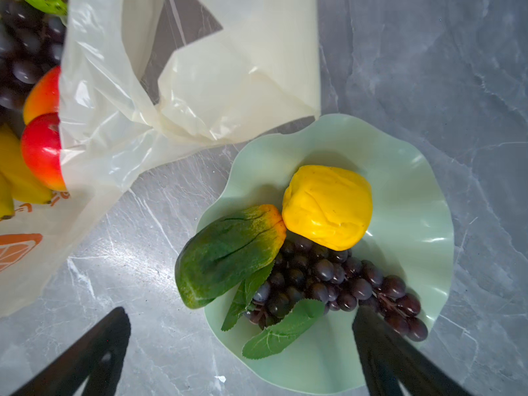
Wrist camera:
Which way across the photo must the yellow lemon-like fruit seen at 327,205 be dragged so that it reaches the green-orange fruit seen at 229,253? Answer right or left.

Left

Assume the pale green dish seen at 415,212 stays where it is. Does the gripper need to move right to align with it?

Yes

